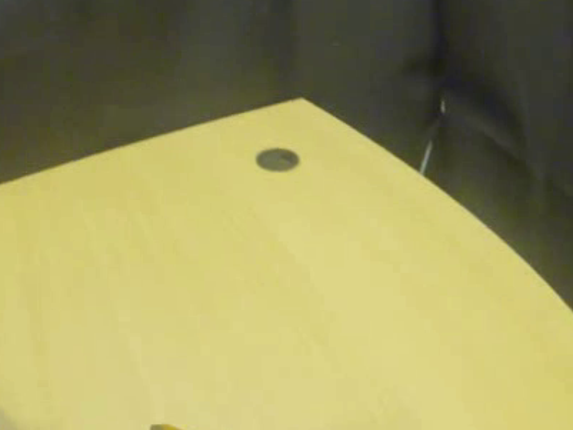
From the camera, how far is point (23, 40)? Report lengths in cm. Roughly is fine. Say it as you would aloud.

Forty-seven centimetres

How far is point (417, 405) located from point (336, 70)? Report lengths in cm. Roughly is fine. Say it as you would aloud.

Fifty-four centimetres

What's the camera depth reading for point (386, 17)? Report lengths in cm. Roughly is fine. Say it as you would aloud.

Sixty-seven centimetres

What's the camera depth reading for point (153, 302)? Report lengths in cm. Roughly is fine. Say it as you would aloud.

Thirty-eight centimetres

How far off is point (23, 40) from point (409, 150)? Report lengths in cm. Roughly is fine. Say it as you would aloud.

Sixty-five centimetres

